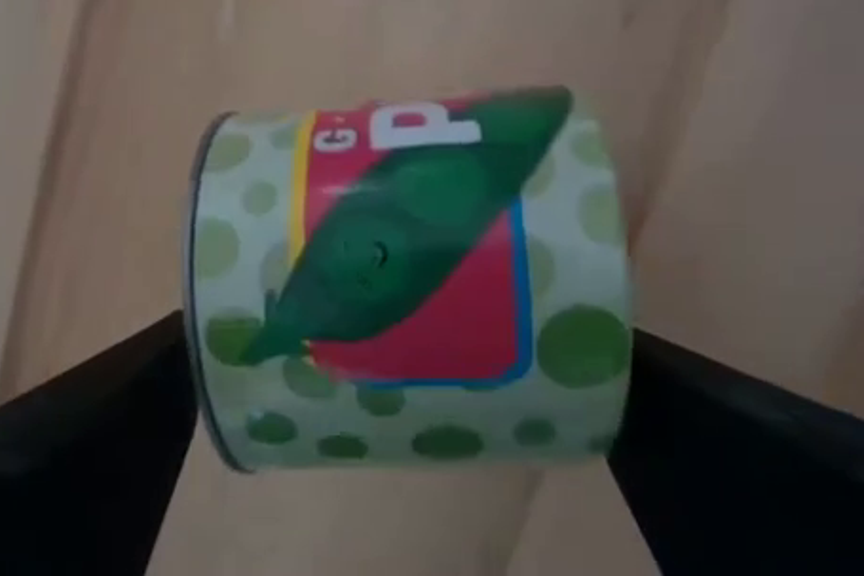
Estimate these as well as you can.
In camera coordinates, the pea can at (411, 280) has a depth of 7.0 centimetres.
